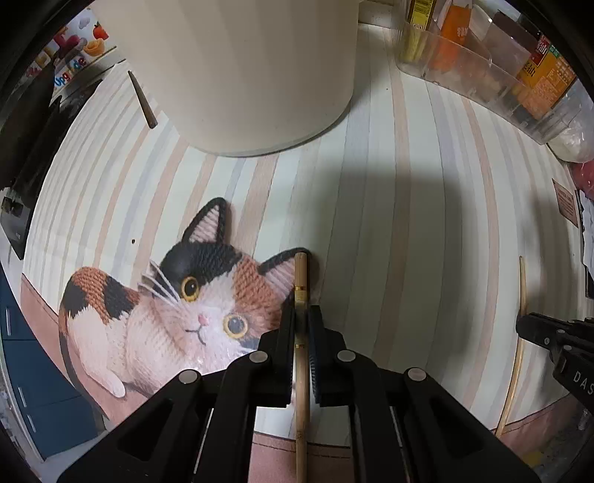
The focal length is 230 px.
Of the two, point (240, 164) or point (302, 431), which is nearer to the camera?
point (302, 431)

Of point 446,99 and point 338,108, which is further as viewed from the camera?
point 446,99

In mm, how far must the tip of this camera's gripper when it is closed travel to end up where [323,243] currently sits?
42

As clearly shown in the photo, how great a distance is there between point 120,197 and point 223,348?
159mm

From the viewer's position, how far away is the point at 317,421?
0.113 metres

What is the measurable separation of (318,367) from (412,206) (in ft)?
0.386

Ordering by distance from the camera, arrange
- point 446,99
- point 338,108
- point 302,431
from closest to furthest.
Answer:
point 302,431, point 338,108, point 446,99

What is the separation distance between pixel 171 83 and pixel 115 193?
13.1cm

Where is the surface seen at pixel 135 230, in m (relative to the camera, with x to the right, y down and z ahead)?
(-0.129, -0.017, 0.144)

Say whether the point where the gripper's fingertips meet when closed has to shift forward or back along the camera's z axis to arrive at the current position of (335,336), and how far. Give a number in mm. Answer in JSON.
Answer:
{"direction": "back", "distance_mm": 41}

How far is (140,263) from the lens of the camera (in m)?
0.139

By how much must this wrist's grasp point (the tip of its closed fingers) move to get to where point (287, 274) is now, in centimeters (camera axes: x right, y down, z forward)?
(-0.6, -2.2, 0.2)

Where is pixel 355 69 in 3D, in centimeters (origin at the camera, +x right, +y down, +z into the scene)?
(5.5, -17.8, 16.4)

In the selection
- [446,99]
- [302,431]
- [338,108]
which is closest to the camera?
[302,431]

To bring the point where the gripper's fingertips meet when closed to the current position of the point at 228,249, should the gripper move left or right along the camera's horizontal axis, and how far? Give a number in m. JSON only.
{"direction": "left", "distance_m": 0.044}

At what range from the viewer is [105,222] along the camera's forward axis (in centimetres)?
14.9

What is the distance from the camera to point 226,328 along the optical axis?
12.7 cm

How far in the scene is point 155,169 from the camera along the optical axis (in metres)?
0.154

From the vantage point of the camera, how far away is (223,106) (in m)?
0.099

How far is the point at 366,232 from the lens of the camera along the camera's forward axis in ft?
0.441

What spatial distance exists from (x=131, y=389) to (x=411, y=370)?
0.193 metres

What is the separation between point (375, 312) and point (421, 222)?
6.6cm

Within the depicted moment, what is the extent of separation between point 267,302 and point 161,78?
14.2cm

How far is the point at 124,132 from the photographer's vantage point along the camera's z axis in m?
0.170

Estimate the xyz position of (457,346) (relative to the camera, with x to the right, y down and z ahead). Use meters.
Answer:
(0.107, 0.063, 0.116)

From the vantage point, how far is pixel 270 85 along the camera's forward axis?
91 millimetres

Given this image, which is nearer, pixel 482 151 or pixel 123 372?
pixel 123 372
